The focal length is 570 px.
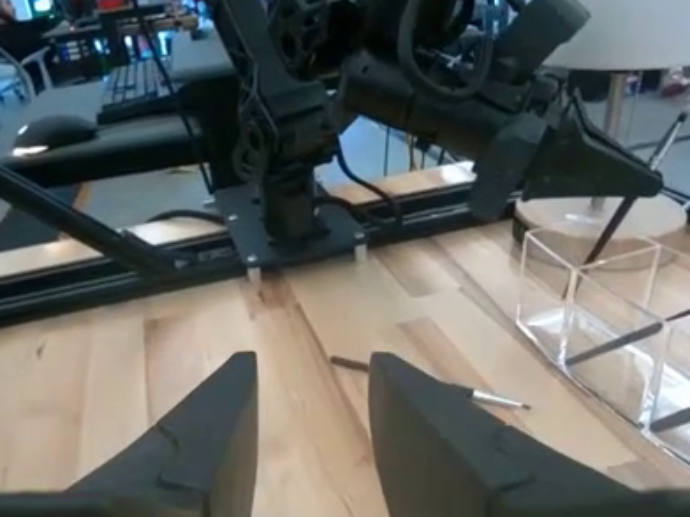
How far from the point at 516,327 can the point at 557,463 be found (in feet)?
1.331

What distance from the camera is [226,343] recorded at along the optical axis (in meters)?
0.455

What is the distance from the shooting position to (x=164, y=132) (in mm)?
818

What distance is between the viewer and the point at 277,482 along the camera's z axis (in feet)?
1.080

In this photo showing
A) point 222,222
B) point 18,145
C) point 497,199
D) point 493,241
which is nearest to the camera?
point 497,199

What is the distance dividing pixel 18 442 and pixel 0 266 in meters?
0.303

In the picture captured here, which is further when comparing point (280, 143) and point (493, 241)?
point (493, 241)

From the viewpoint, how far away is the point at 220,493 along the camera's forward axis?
0.191 ft

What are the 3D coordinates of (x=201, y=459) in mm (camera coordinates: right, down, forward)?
(-16, 23, 62)

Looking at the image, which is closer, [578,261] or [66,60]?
[578,261]

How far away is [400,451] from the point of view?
3.51 inches

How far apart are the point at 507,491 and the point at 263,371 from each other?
0.373 meters

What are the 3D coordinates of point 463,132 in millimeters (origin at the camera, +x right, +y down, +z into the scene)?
(72, -78, 372)

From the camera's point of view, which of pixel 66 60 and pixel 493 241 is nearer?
pixel 493 241

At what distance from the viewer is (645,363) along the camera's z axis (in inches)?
16.14

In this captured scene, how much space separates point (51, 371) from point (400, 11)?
0.368 m

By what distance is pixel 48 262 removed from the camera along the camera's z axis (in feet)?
1.926

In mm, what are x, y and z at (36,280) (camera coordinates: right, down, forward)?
(-305, 21, 527)

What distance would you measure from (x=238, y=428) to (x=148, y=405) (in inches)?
14.00

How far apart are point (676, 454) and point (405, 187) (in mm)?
424

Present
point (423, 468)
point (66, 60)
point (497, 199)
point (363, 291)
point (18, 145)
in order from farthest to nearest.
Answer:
point (66, 60)
point (18, 145)
point (363, 291)
point (497, 199)
point (423, 468)

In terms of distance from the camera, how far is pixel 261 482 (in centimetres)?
32.9

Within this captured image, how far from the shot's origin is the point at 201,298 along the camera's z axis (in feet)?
1.700
